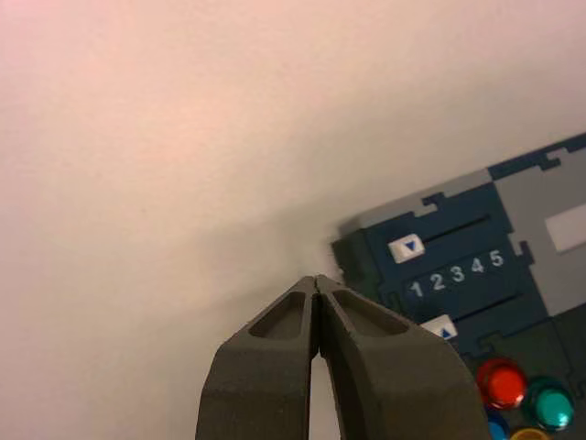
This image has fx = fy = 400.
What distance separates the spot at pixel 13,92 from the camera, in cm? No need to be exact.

roughly 35 centimetres

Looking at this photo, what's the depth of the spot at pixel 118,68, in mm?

roughly 360 millimetres

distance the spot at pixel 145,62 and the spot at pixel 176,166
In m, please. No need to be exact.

roughly 0.10 metres

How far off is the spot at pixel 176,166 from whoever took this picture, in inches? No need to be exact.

roughly 14 inches

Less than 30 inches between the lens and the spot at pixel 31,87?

yes

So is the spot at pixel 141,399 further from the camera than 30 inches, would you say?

no

